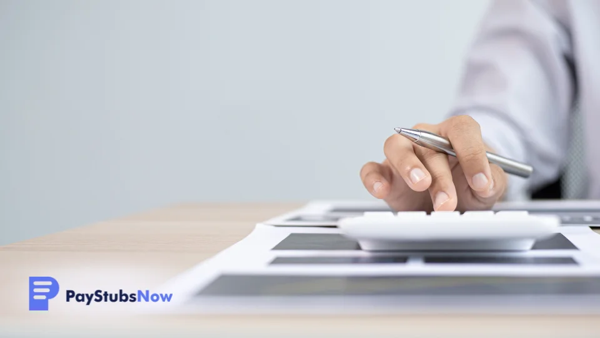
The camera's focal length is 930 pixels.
| the white calculator at (450, 230) z-depth | 59.1cm |
| the silver pen at (449, 150) distance from viewpoint | 82.6cm |
| nearer item, the spot at pixel (477, 172) vs the spot at pixel (366, 233) | the spot at pixel (366, 233) |
| the spot at pixel (405, 225) camera range | 59.1cm |
| lens-to-spot at pixel (414, 223) distance | 59.1cm |
